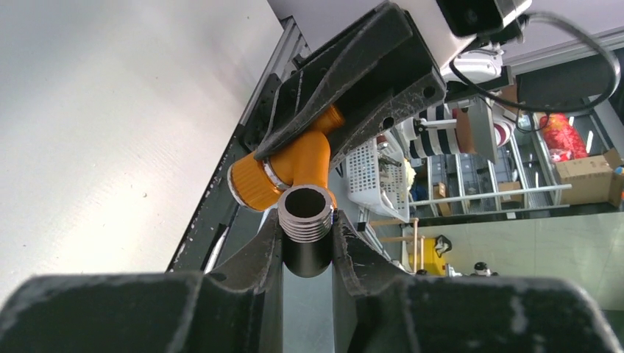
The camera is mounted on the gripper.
* **camera depth of the grey threaded fitting at pixel x=305, y=212:** 12.4 centimetres
* **closest to lens, the spot at x=59, y=225 or the spot at x=310, y=91:** the spot at x=310, y=91
* **closest to lens, the spot at x=341, y=199 or the spot at x=243, y=168:** the spot at x=243, y=168
* **the spot at x=374, y=87 distance to camera:** 21.8 centimetres
* **the grey threaded fitting at pixel x=305, y=212–the spot at x=61, y=34 distance:** 35.2 centimetres
* **the spot at x=45, y=226 depth value:** 28.1 centimetres
* **camera depth of the spot at x=61, y=34:** 31.5 centimetres
